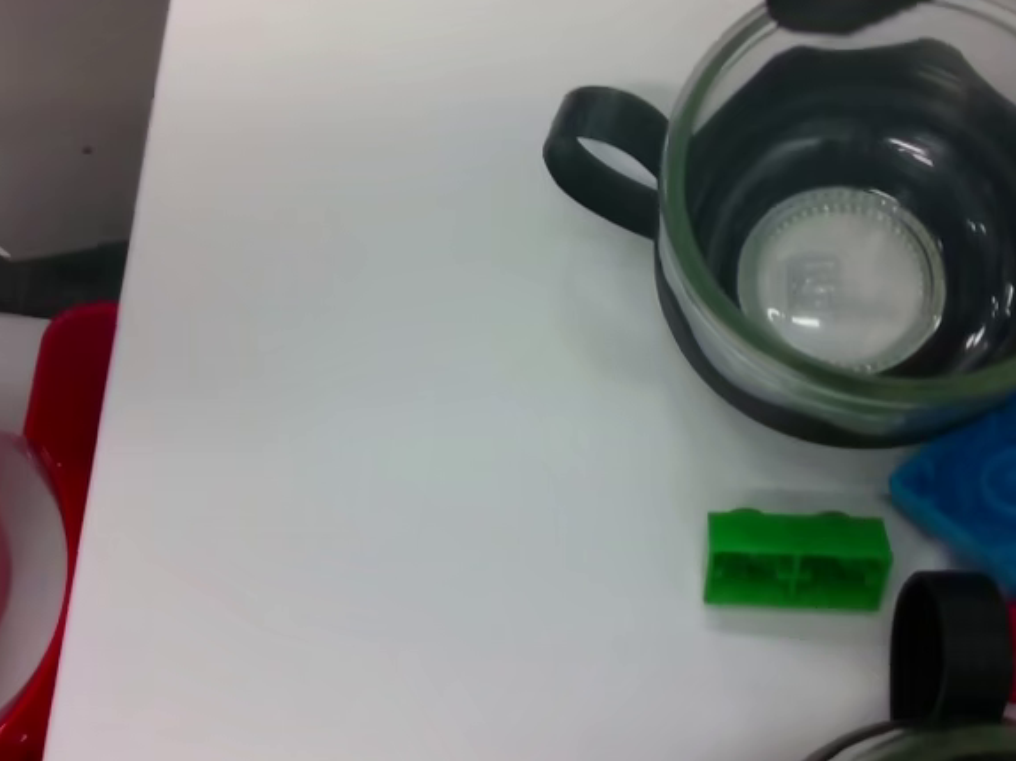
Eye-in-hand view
How long is it, the lone green block seen at (x=797, y=559)?

Roughly 32mm.

Compute the norm of the vector from the blue block seen at (x=1000, y=499) to the lone green block seen at (x=797, y=559).

Roughly 38mm.

What width must the gripper clear to close on the lone green block seen at (x=797, y=559)?

Roughly 18mm.

